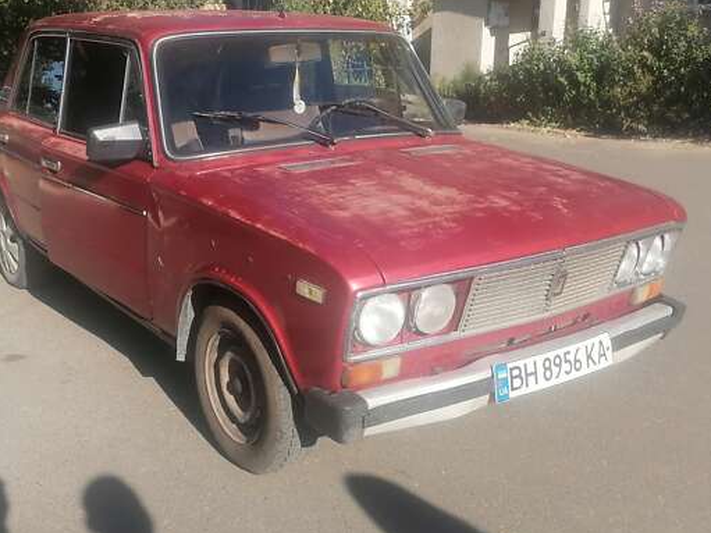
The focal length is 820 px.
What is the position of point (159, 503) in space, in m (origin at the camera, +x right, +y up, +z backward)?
(-0.81, -0.98, -3.33)

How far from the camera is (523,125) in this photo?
16660 millimetres

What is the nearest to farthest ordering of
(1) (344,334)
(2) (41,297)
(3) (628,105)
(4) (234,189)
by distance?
(1) (344,334) < (4) (234,189) < (2) (41,297) < (3) (628,105)

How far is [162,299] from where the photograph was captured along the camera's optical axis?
378 cm

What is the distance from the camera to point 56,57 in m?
4.87

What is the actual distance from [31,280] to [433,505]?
378 cm

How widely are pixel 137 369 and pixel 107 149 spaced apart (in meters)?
1.48

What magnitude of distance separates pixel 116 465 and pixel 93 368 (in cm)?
116

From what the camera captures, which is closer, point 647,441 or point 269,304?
point 269,304

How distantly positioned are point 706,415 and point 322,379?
231 centimetres

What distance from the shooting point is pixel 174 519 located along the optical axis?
3.22m

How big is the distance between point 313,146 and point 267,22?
824mm

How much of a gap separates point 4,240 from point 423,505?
4048 mm

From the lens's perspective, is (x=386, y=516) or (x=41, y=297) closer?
(x=386, y=516)

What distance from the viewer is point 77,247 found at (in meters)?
4.52

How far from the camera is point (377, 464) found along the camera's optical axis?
12.2 feet

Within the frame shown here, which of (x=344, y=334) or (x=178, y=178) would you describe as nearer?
(x=344, y=334)

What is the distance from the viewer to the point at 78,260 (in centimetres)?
455

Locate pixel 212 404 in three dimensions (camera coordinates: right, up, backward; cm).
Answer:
(-65, -63, -369)

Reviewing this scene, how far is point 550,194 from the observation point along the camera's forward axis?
12.0 feet

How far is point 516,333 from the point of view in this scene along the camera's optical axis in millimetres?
3353

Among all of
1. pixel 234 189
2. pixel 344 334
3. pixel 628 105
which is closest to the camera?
pixel 344 334

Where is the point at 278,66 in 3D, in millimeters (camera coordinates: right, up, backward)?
(-394, 1024, -4208)
